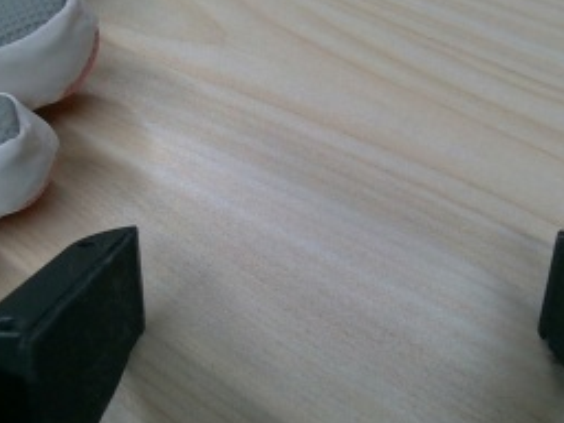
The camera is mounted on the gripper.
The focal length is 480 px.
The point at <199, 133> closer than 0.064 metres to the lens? nope
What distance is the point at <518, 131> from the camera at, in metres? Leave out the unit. 0.126
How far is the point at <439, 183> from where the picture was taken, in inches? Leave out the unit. 4.7
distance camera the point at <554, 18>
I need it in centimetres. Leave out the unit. 14.6
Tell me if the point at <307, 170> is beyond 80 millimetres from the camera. yep
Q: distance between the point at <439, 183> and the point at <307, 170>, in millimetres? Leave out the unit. 33
